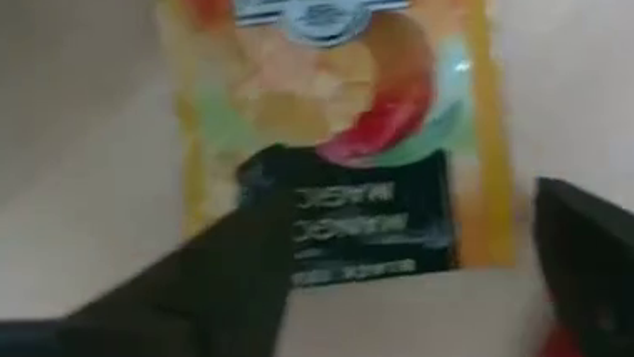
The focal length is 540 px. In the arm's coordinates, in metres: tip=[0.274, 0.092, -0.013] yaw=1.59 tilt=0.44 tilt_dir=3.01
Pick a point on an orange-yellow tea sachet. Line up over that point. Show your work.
Orange-yellow tea sachet: at (329, 112)
Going straight down, the gripper lands at: (409, 195)
Gap right in the image ~ -0.017 m
Gap up in the image ~ 0.016 m
Image right, in the arm's axes = (cos(yaw), sin(yaw)) = (cos(1.59), sin(1.59)) = (-0.019, 1.000)
Image up, in the arm's axes = (-sin(yaw), cos(yaw)) = (-1.000, -0.019)
Move = gap right * image right + gap up * image up = -0.017 * (-0.019, 1.000) + 0.016 * (-1.000, -0.019) = (-0.016, -0.017) m
Goal = tip + move = (0.274, 0.092) + (-0.016, -0.017) = (0.258, 0.075) m
Length of the move = sqrt((-0.016)**2 + (-0.017)**2) = 0.023 m
Lined up before the move (within 0.02 m)? 0.023 >= 0.02, so no
